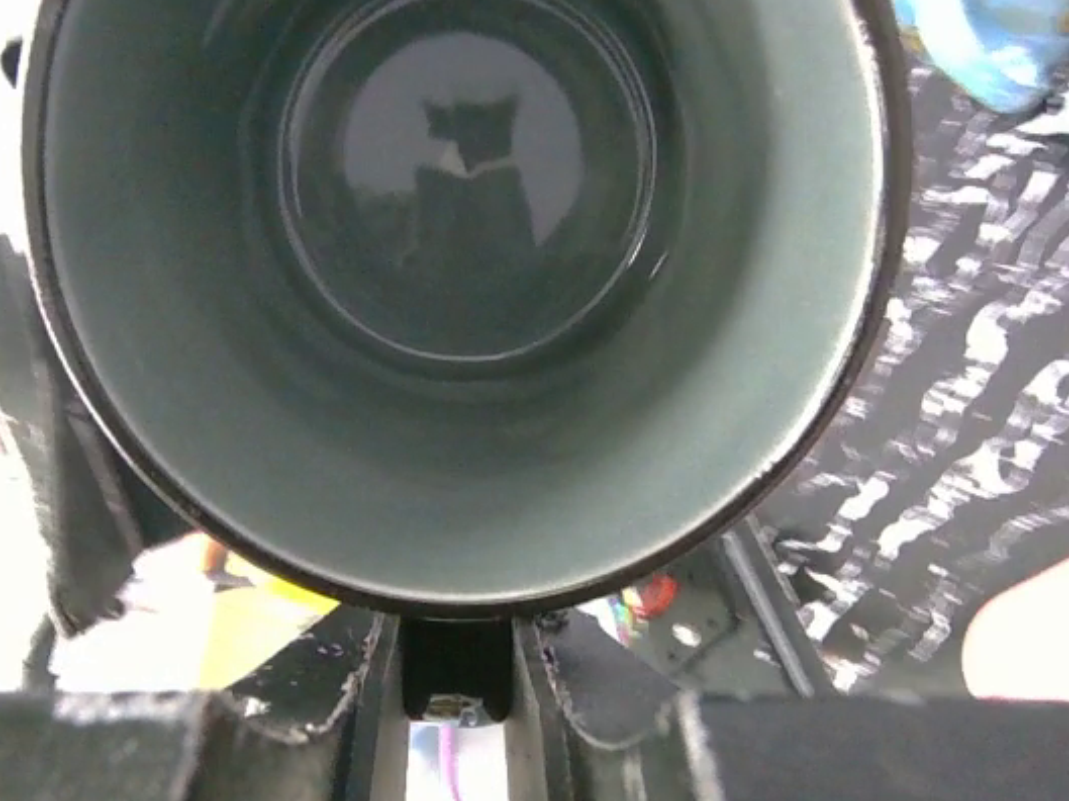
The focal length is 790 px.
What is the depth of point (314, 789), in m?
0.051
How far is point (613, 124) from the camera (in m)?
0.138
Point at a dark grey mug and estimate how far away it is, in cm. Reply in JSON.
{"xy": [461, 270], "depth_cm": 14.3}
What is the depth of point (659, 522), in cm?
9.7
